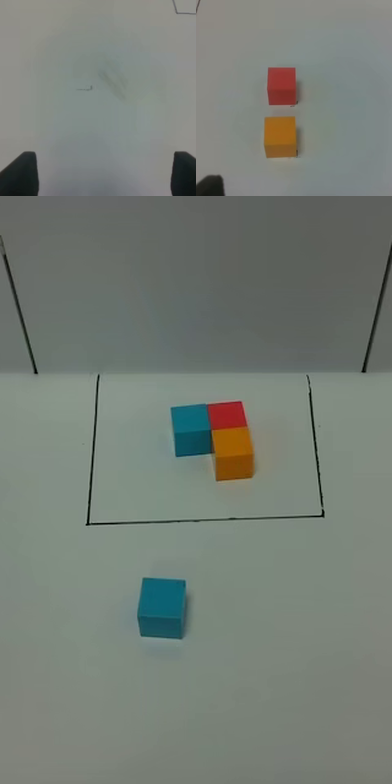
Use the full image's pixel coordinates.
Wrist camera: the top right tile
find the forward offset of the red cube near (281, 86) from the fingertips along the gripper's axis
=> 29.5 centimetres more.
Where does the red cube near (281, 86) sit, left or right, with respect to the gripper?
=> Left, judging by the image.
